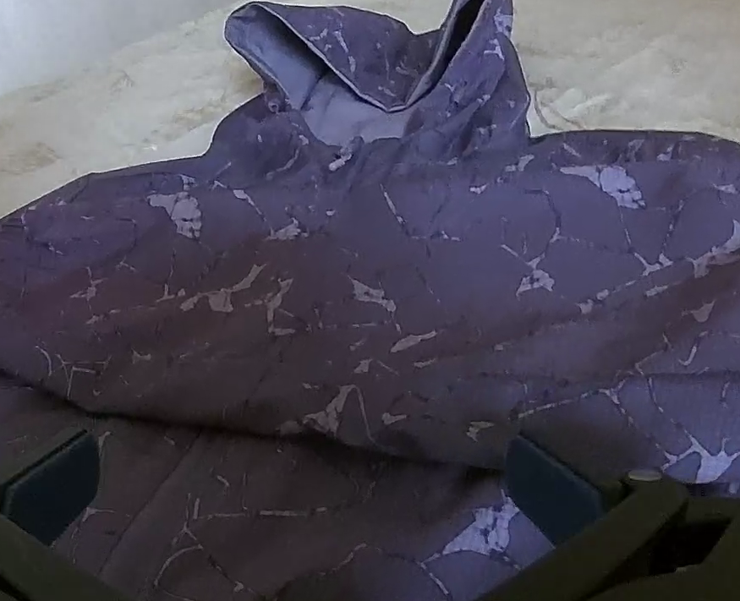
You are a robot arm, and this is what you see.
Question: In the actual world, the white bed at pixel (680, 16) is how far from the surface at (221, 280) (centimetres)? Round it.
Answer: 49 centimeters

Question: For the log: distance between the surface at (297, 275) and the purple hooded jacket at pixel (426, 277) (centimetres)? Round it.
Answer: 5 centimeters

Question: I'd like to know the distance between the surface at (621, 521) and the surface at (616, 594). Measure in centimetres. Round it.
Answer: 2 centimeters

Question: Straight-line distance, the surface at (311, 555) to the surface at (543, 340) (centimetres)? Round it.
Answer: 9 centimeters

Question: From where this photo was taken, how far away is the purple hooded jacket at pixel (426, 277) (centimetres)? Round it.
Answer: 23 centimeters

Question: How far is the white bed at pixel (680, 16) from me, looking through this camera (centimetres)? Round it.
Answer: 49 centimeters

